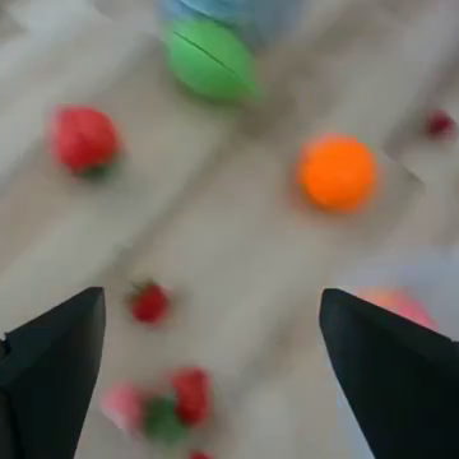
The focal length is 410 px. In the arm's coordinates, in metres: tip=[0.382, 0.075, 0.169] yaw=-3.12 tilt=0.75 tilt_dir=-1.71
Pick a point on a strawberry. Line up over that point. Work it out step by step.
Strawberry: pixel (149, 304)
Spot straight below the gripper: (157, 363)
Error right in the image ≈ -0.007 m
Error up in the image ≈ 0.033 m
Image right, in the arm's axes = (cos(yaw), sin(yaw)) = (cos(-3.12), sin(-3.12)) = (-1.000, -0.022)
Image up, in the arm's axes = (-sin(yaw), cos(yaw)) = (0.022, -1.000)
Move = error right × image right + error up × image up = -0.007 × (-1.000, -0.022) + 0.033 × (0.022, -1.000) = (0.008, -0.033) m
Goal = tip + move = (0.382, 0.075) + (0.008, -0.033) = (0.390, 0.042) m
Length of the move = √(0.008² + (-0.033)²) = 0.034 m
Already lined up (within 0.02 m)? 0.034 ≥ 0.02, so no
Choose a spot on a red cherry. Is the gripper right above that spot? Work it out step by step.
Red cherry: pixel (189, 380)
Spot straight below the gripper: (157, 363)
Error right in the image ≈ 0.016 m
Error up in the image ≈ -0.011 m
Image right, in the arm's axes = (cos(yaw), sin(yaw)) = (cos(-3.12), sin(-3.12)) = (-1.000, -0.022)
Image up, in the arm's axes = (-sin(yaw), cos(yaw)) = (0.022, -1.000)
Move = error right × image right + error up × image up = 0.016 × (-1.000, -0.022) + (-0.011) × (0.022, -1.000) = (-0.016, 0.011) m
Goal = tip + move = (0.382, 0.075) + (-0.016, 0.011) = (0.366, 0.086) m
Length of the move = √((-0.016)² + 0.011²) = 0.019 m
Lined up (within 0.02 m)? 0.019 < 0.02, so yes
